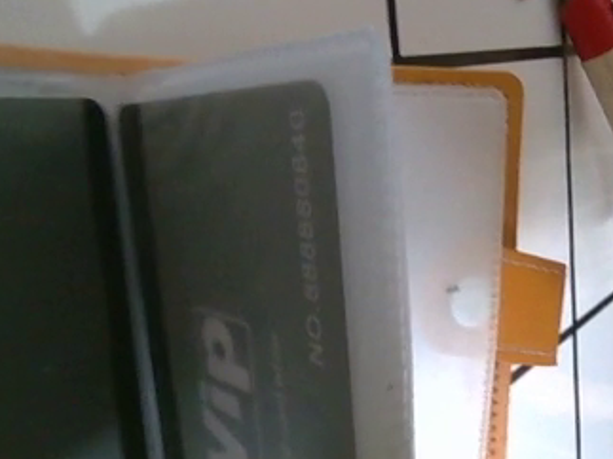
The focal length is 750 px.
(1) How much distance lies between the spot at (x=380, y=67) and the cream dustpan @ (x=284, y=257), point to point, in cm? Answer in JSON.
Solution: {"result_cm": null}
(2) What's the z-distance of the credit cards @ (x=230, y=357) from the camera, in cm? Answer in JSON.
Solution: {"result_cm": 10.2}
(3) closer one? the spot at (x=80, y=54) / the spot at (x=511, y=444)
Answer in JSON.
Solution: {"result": "spot at (x=80, y=54)"}
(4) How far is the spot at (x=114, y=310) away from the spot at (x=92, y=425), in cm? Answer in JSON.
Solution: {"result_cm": 1.8}
